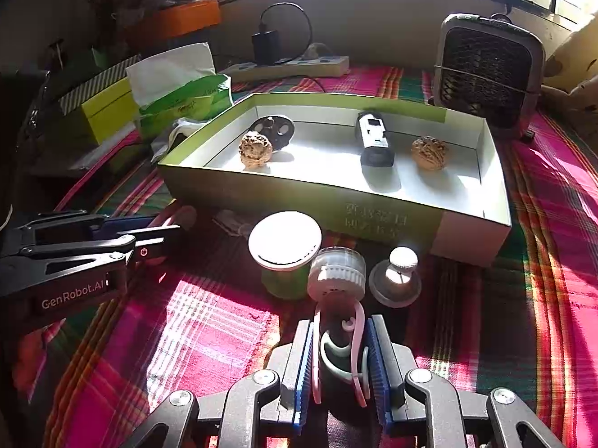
need distance the plaid cloth at (571, 320) to the white lid at (283, 241)
A rough figure will do. Reply in plain English. -> The distance of the plaid cloth at (571, 320) from the white lid at (283, 241) is about 171 mm.
To grasp the white lid at (283, 241), what opening width is needed? A rough figure will do. Reply in plain English. -> The width across the white lid at (283, 241) works out to 33 mm.
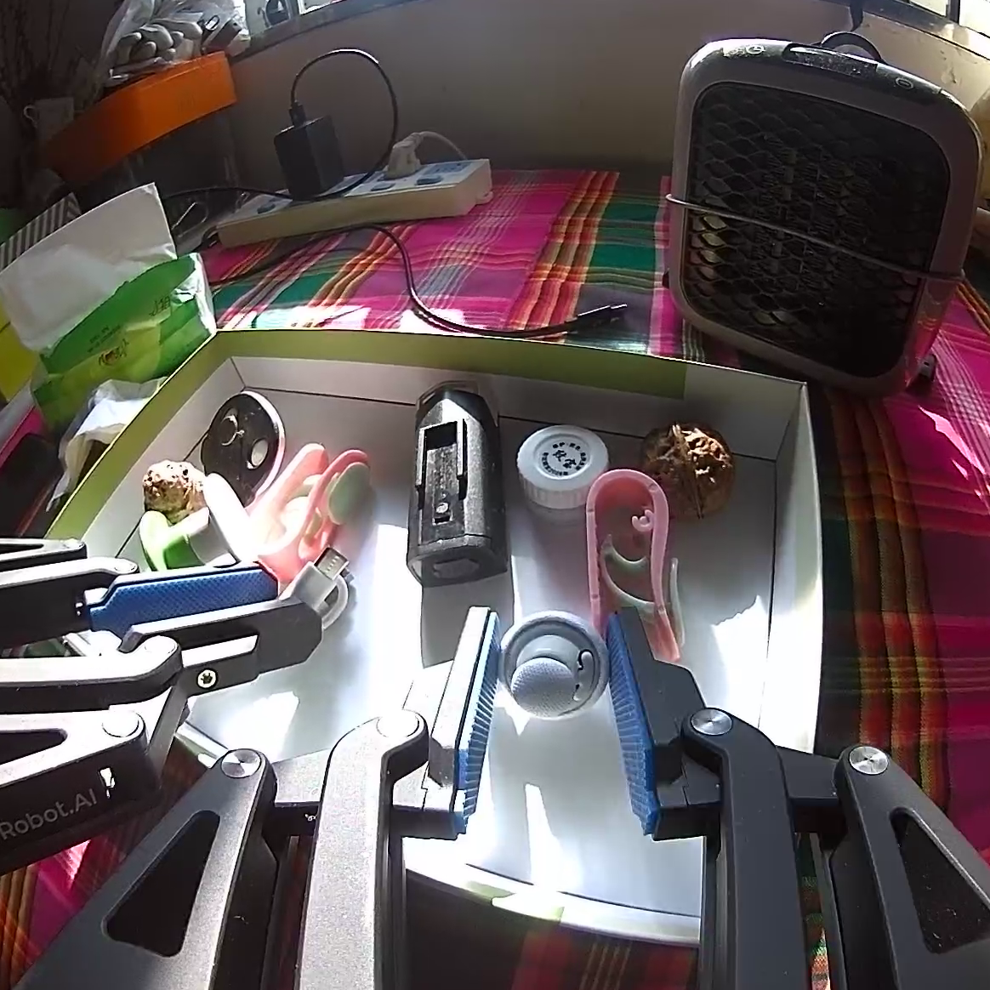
To grasp the white cap at (562, 461), what opening width is needed? A rough figure will do. Reply in plain English. -> The width across the white cap at (562, 461) works out to 25 mm.
